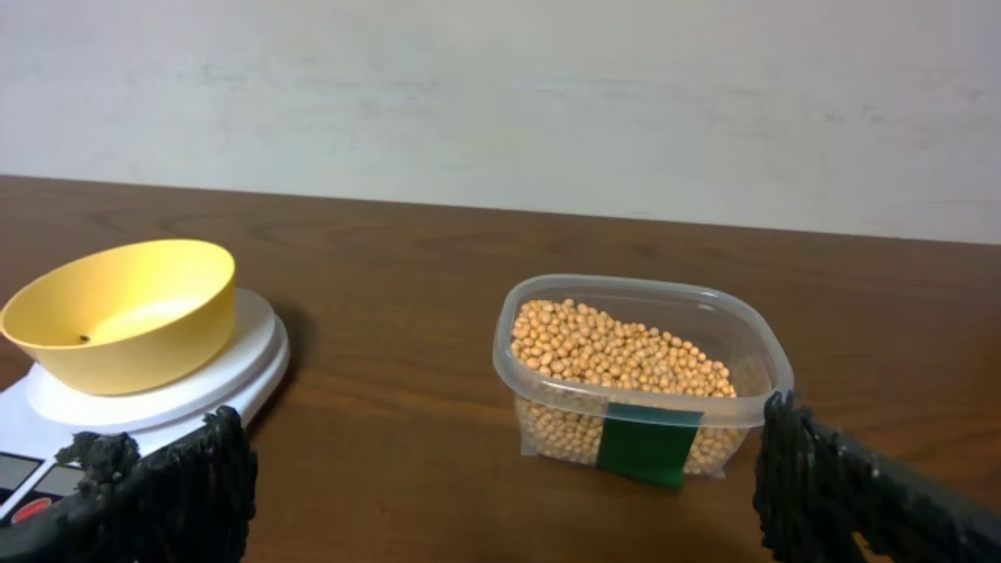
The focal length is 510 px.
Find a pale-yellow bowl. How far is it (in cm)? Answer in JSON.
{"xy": [119, 319], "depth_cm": 32.3}
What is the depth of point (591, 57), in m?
0.517
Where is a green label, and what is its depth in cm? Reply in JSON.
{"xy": [645, 448], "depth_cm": 26.5}
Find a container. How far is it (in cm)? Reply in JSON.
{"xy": [574, 415], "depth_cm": 25.8}
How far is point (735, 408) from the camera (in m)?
0.240
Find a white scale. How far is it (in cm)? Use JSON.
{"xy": [47, 412], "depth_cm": 28.2}
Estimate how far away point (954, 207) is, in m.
0.549
